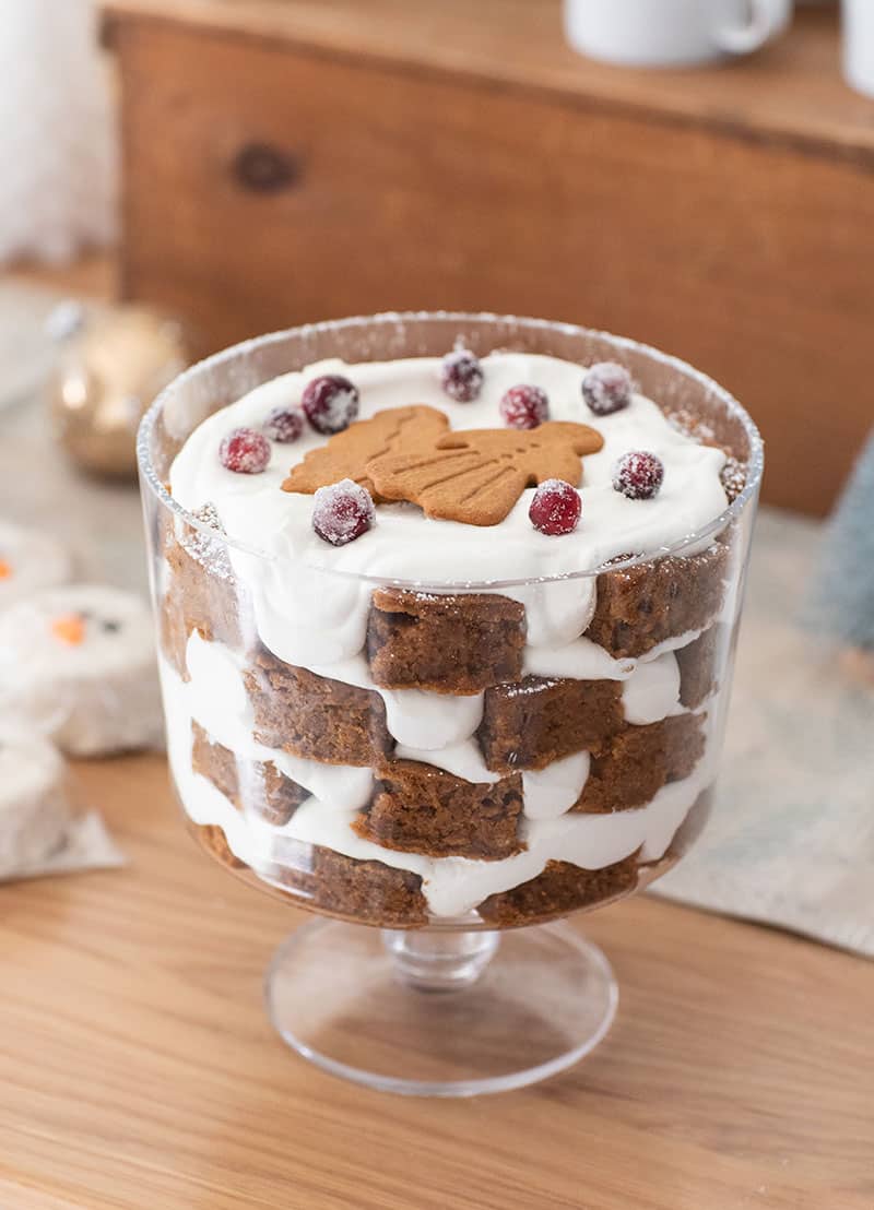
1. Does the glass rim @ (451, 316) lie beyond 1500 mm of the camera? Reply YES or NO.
NO
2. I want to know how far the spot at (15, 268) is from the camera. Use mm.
1503 mm
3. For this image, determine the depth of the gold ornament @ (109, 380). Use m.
1.21 m
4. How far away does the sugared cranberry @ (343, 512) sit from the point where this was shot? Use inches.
31 in
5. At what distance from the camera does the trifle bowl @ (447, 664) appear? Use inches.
30 in
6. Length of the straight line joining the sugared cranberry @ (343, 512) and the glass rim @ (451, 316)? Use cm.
15 cm
